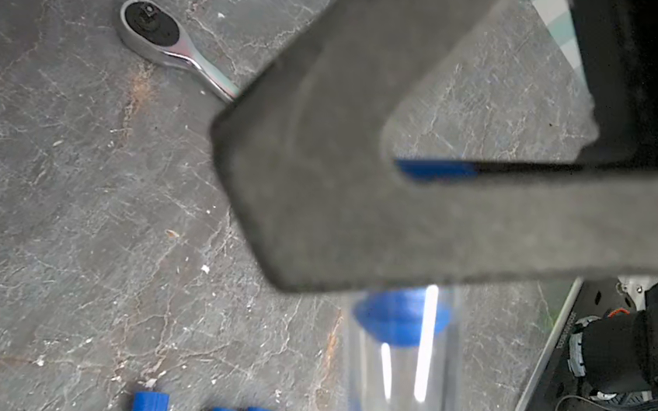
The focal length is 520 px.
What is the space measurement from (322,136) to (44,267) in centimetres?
25.9

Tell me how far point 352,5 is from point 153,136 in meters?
0.287

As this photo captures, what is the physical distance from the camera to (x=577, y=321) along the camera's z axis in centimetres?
43.8

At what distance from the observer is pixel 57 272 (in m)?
0.267

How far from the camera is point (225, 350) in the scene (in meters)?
0.291

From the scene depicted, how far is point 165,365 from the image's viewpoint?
10.80 inches

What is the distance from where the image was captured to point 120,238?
0.287m

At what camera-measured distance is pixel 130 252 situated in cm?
28.7

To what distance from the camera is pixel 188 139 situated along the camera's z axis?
324 mm

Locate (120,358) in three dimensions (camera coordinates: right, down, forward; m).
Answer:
(-0.102, 0.072, 0.266)

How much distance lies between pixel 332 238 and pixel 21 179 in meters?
0.270

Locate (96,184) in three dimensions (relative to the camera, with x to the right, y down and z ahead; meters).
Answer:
(-0.117, -0.008, 0.290)

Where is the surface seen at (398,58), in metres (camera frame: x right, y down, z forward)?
(0.006, -0.011, 0.045)

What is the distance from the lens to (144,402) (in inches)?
9.96

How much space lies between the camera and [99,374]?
0.260 metres
